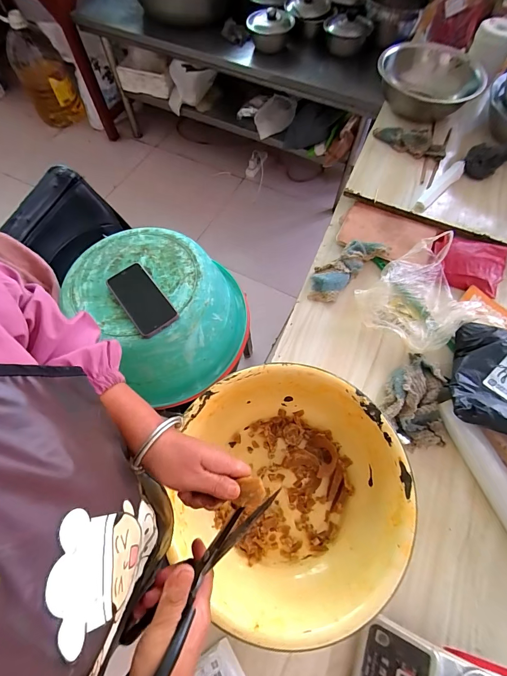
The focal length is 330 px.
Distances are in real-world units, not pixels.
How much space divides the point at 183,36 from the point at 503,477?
1.936m

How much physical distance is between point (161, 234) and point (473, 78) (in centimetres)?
88.8

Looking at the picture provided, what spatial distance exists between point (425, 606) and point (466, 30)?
60.71 inches

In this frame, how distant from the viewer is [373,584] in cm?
42.6

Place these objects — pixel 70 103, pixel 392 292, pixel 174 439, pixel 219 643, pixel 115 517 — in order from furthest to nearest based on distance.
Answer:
pixel 70 103, pixel 392 292, pixel 219 643, pixel 174 439, pixel 115 517

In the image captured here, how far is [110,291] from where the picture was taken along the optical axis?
26.41 inches

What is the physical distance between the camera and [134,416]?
0.343 metres

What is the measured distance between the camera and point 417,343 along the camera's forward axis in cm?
63.7

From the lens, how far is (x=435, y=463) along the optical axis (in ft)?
1.899

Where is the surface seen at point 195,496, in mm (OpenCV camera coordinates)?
(-61, 167, 353)

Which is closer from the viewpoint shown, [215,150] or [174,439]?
[174,439]

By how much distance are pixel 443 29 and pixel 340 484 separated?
4.559 ft

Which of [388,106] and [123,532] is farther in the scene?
[388,106]

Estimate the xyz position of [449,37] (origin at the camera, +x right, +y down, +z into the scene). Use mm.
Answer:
(631, -965, 1075)

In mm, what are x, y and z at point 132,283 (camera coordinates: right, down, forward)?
(-244, -109, 676)

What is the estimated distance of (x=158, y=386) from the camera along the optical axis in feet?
2.285

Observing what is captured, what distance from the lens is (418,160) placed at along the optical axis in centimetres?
86.6

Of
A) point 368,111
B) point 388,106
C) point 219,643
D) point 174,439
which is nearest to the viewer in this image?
point 174,439

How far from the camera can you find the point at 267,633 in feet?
1.300

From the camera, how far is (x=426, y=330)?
64.0 cm

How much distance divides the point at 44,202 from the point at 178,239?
0.333 metres

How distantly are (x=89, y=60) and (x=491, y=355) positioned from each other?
2.261 metres
